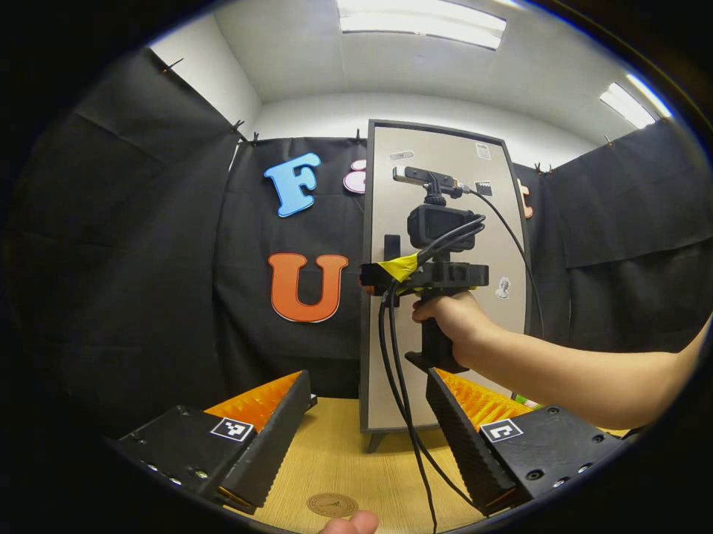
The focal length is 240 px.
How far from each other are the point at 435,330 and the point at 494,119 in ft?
6.879

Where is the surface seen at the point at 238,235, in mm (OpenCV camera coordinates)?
(-496, -149, 905)

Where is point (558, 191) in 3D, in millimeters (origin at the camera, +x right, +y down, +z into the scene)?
(1167, -511, 952)

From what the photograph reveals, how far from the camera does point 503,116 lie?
1.342 meters

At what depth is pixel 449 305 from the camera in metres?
0.247

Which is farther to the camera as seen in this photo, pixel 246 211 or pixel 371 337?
pixel 246 211

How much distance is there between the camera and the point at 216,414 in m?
0.079

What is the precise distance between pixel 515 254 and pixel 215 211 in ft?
3.497

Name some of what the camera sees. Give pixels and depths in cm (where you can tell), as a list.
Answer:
- tabletop (348, 463)
- round coaster (332, 505)
- cabinet door (489, 236): 45.5 cm

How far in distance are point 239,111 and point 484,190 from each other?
193.7 cm

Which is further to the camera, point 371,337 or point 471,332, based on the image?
point 371,337

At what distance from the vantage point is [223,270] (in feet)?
2.814

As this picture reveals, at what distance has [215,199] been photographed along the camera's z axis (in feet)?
2.792

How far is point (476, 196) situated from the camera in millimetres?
471

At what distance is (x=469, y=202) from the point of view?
471mm

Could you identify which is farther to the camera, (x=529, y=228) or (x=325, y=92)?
(x=325, y=92)

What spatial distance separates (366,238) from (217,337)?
31.17 inches

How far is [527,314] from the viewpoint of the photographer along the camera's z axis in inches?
16.67
